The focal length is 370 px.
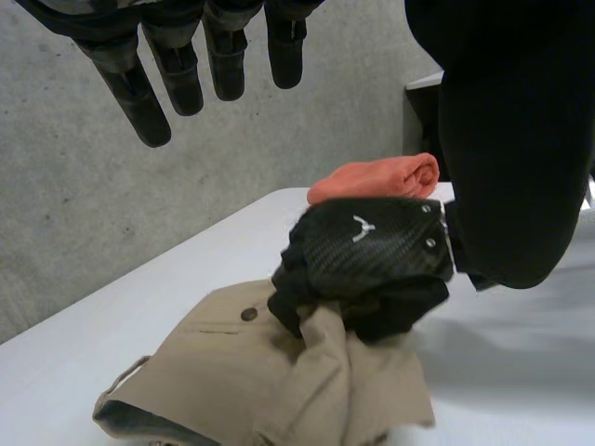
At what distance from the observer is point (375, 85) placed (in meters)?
1.441

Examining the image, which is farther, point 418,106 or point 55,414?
point 418,106

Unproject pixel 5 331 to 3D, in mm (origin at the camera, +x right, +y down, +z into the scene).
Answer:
(-451, 162, 556)

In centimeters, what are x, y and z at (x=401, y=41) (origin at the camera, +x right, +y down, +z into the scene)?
(45.8, -82.6, 161.9)

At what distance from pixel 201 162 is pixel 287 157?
30.5cm

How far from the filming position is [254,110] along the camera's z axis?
942 mm

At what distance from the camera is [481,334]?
0.342 meters

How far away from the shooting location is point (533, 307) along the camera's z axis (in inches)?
14.13

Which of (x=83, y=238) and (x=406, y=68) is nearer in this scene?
(x=83, y=238)

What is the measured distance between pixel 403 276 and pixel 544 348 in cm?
18.0

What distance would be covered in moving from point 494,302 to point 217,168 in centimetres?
66.1

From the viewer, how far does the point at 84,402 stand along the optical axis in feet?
1.236

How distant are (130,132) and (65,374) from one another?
445 millimetres

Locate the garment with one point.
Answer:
(223, 373)

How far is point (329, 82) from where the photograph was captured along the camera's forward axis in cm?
119.6

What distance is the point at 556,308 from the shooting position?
1.151 ft

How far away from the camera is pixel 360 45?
133.2cm

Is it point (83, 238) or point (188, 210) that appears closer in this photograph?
point (83, 238)
